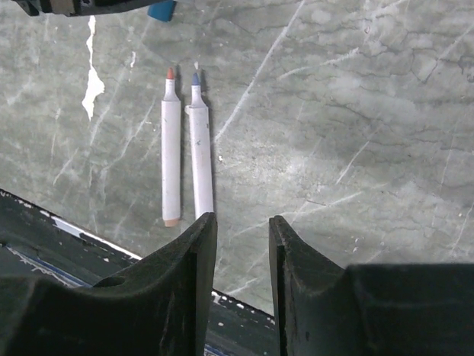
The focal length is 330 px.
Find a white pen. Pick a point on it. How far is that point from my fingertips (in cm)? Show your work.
Where the fingertips would meet: pixel (243, 223), depth ~ 14.9 cm
White pen: pixel (170, 112), depth ~ 21.6 cm
Forward = object depth - fingertip depth = 21.6 - 14.9 = 6.7 cm
Right of the fingertips ~ -5.0 cm
Down from the fingertips ~ -6.4 cm
Distance = sqrt(forward**2 + right**2 + down**2) = sqrt(6.7**2 + (-5.0)**2 + (-6.4)**2) = 10.5 cm
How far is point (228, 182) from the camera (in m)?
0.228
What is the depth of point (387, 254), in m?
0.205
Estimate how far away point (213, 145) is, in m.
0.222
